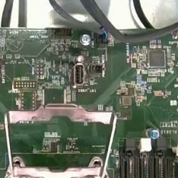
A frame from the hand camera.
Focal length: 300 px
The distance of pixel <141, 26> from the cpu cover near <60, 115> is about ninety-five millimetres.
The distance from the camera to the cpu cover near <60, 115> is two hundred three millimetres.
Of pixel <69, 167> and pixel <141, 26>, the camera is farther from pixel <141, 26>.
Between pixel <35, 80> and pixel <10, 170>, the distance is sixty-four millimetres.
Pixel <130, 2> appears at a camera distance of two hundred forty millimetres.
